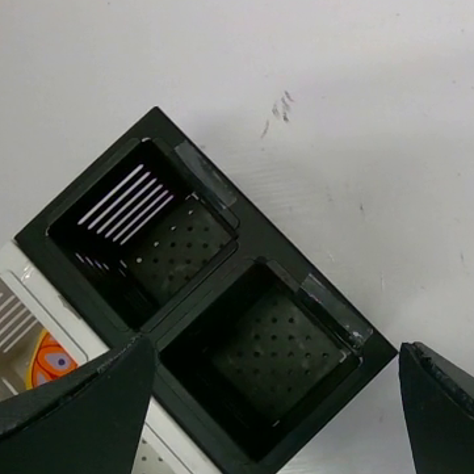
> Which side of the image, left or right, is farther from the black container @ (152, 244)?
right
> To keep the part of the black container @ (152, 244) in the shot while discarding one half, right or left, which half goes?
right
